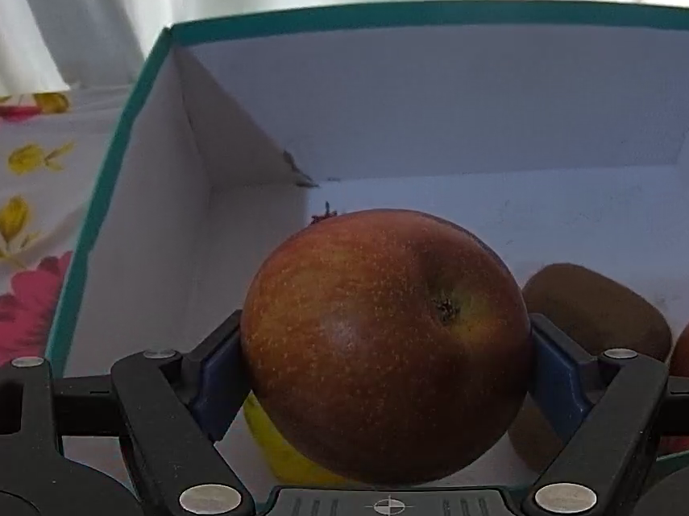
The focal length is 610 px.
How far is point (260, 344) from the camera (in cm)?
10.7
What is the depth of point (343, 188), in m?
0.329
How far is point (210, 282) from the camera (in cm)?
28.6
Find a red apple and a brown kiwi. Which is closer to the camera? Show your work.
Red apple: pixel (387, 350), depth ≈ 10.1 cm
Brown kiwi: pixel (602, 314), depth ≈ 22.9 cm
Depths: 10.1 < 22.9
Answer: red apple
